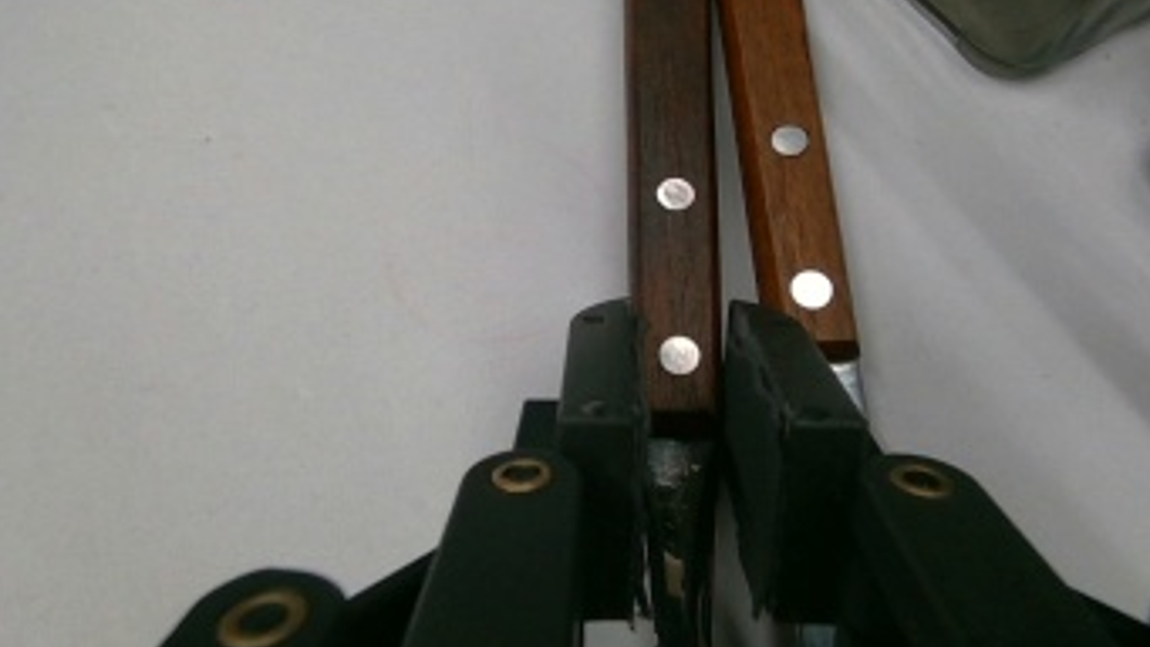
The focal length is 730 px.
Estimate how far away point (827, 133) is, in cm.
13.0
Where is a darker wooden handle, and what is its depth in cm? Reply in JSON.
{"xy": [669, 156], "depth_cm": 9.9}
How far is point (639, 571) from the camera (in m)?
0.08
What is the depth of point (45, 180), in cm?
13.1
